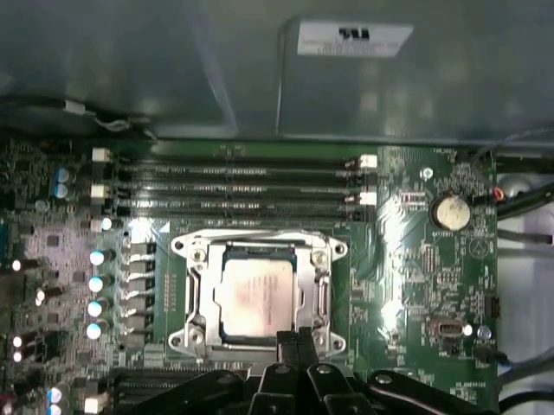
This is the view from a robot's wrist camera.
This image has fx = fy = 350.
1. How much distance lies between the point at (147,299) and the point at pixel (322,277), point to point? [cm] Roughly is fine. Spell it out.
Ten centimetres
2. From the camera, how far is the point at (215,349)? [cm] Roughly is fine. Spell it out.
Twenty centimetres
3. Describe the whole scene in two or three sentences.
A green computer motherboard is seen from above inside a grey metal case, with a processor held in a metal socket frame near the middle. Long dark memory slots run above and below the socket, and a round coin-shaped battery sits to the right. A black gripper reaches in from the bottom edge, and dark cables run along the right side.
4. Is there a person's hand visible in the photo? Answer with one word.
No
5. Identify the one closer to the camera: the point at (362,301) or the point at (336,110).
The point at (336,110)
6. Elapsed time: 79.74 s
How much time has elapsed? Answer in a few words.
79.74 seconds
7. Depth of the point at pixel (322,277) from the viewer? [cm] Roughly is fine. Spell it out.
Twenty centimetres
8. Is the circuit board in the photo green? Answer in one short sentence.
Yes, the circuit board is green.
